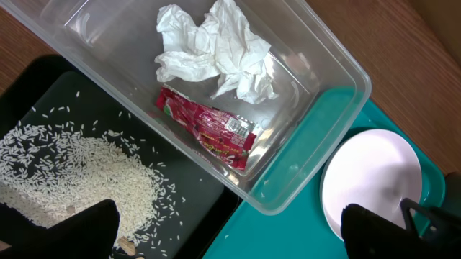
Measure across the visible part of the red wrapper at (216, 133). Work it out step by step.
Physical span ≈ 12.1 cm
Endpoints: (162, 110), (250, 148)
Apparent span = √((250 - 162)² + (148 - 110)²) = 96 px
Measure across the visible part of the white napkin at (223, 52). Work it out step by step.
Physical span ≈ 11.9 cm
Endpoints: (164, 52), (267, 52)
Apparent span = 267 - 164 = 103 px
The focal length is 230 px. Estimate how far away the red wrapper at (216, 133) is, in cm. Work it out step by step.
Distance = focal length × physical span / apparent span = 230 × 12.1 / 96 = 29.0 cm
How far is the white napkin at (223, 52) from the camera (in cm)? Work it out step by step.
Distance = focal length × physical span / apparent span = 230 × 11.9 / 103 = 26.6 cm
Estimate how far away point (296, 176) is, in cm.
26.1
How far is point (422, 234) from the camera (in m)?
0.40
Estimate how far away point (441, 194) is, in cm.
40.2
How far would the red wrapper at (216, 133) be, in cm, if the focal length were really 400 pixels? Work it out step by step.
Distance = focal length × physical span / apparent span = 400 × 12.1 / 96 = 50.4 cm
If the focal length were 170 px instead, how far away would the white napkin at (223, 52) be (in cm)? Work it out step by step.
Distance = focal length × physical span / apparent span = 170 × 11.9 / 103 = 19.6 cm
